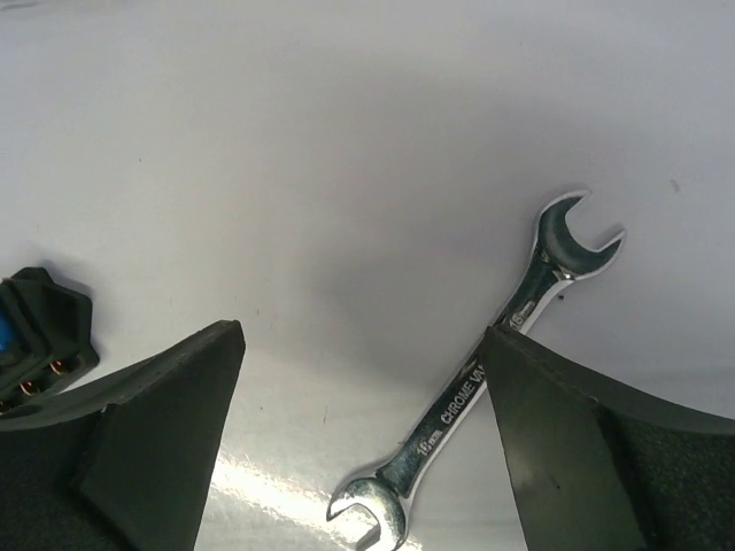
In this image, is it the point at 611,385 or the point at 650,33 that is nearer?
the point at 611,385

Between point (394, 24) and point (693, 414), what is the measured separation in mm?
181

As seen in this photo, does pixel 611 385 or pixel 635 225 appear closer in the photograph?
pixel 611 385

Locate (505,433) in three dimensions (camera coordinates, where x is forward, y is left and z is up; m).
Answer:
(0.126, -0.038, -0.043)

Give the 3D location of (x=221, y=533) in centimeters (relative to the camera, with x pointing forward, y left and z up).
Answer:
(19.1, 6.4, -10.9)

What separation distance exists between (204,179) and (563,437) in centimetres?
17.1

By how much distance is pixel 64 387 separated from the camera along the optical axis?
0.643 ft

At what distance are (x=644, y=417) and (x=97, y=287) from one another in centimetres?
21.0

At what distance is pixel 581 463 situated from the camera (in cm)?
8.3

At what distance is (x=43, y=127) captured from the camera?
0.204 m

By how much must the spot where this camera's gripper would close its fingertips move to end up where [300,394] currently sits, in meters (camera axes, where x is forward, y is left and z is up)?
(0.040, 0.024, -0.031)

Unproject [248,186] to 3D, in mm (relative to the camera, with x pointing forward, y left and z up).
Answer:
(194, 53, 40)

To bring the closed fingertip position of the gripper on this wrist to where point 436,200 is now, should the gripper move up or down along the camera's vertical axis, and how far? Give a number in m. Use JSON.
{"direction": "up", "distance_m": 0.050}

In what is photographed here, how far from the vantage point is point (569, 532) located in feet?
0.288

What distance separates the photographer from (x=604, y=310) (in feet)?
0.590

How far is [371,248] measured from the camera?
0.619 ft

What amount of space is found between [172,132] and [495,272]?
0.152 meters

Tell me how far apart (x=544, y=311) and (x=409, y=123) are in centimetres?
9.6

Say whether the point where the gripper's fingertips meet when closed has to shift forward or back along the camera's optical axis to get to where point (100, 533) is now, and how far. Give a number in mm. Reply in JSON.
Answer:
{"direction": "back", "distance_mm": 75}

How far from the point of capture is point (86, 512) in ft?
0.224

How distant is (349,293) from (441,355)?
4.6 centimetres

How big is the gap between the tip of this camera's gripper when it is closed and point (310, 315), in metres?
0.046

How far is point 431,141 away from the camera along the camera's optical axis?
0.617 feet

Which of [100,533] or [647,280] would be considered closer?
[100,533]

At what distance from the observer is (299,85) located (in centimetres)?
19.4
